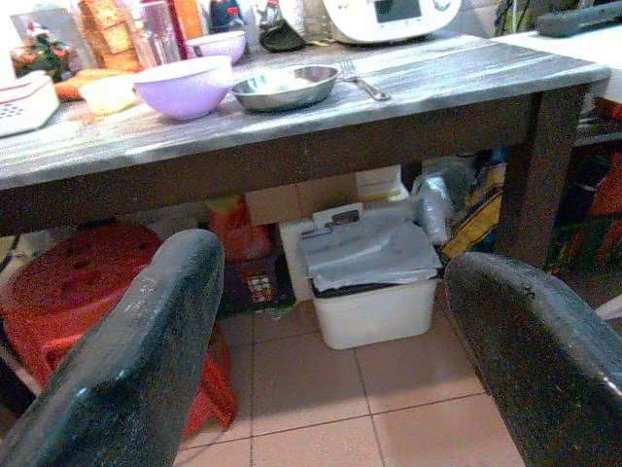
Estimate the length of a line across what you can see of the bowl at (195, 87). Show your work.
True size ≈ 11.7 cm
Edge pixels: (142, 98), (229, 81)
Apparent size = sqrt((229 - 142)^2 + (98 - 81)^2) = 89 px
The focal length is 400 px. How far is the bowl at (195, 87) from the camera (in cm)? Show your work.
Distance from the camera = focal length * true size / apparent size = 400 * 11.7 / 89 = 52.6 cm
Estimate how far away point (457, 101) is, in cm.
48.0
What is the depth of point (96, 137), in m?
0.559
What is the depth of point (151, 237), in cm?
82.9
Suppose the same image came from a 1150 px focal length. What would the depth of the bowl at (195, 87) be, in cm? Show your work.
Distance from the camera = focal length * true size / apparent size = 1150 * 11.7 / 89 = 151.2 cm
